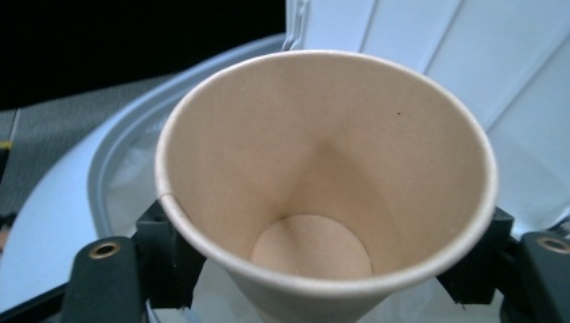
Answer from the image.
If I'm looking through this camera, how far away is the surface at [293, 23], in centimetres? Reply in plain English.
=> 16.6 centimetres from the camera.
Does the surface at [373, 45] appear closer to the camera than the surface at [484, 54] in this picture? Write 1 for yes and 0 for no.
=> 0
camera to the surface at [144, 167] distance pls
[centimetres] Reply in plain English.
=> Around 15.3 centimetres.
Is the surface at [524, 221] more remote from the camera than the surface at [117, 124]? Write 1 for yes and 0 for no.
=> 0
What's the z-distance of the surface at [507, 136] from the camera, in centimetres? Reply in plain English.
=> I'd estimate 11.1 centimetres.
